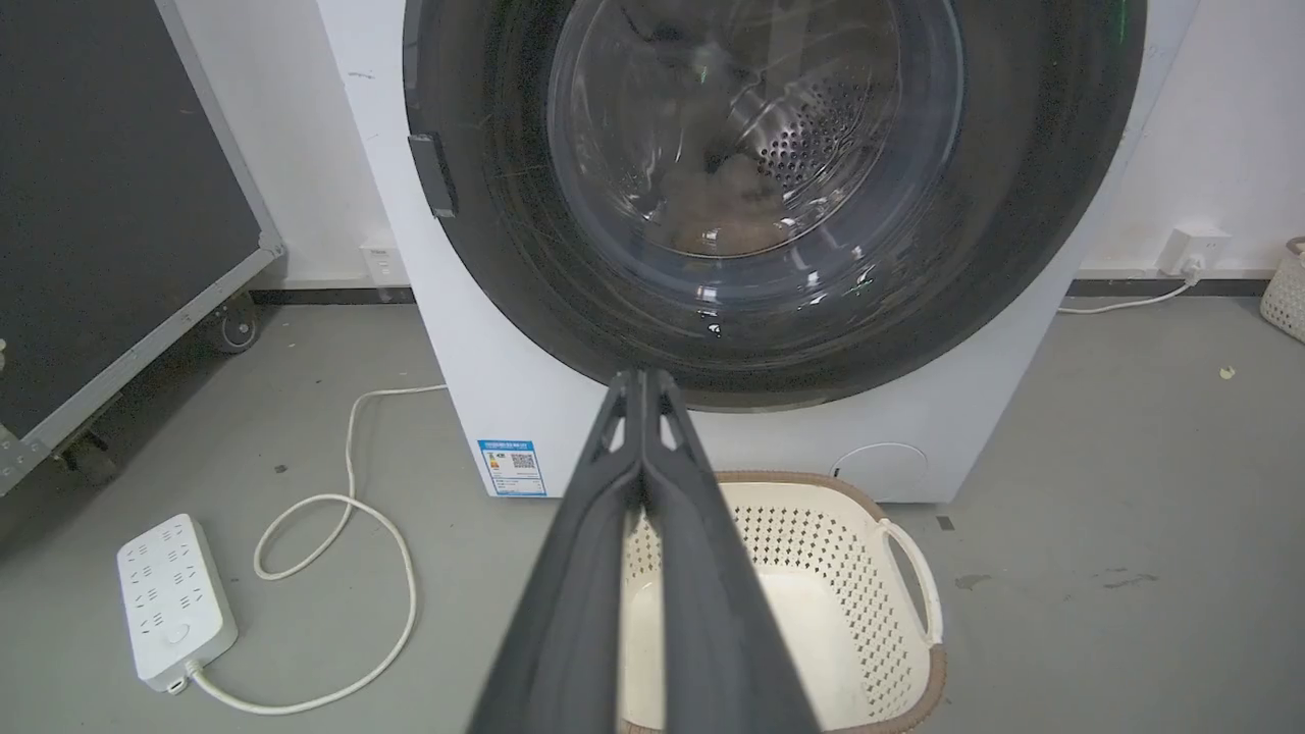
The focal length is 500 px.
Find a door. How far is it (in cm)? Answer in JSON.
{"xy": [511, 254], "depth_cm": 42.1}
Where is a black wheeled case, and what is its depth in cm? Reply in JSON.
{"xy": [112, 204], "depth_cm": 73.4}
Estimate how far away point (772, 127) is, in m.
0.415
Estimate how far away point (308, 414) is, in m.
0.890
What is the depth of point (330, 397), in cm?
92.3
